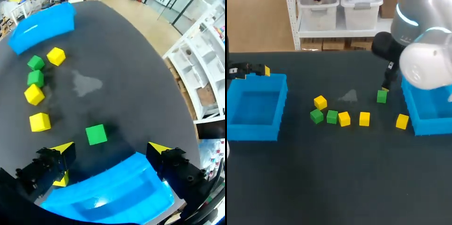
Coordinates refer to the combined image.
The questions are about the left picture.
- Looking at the picture, what's the actual width of the small green cube at (95, 134)?
- The small green cube at (95, 134) is approximately 0.030 metres in width.
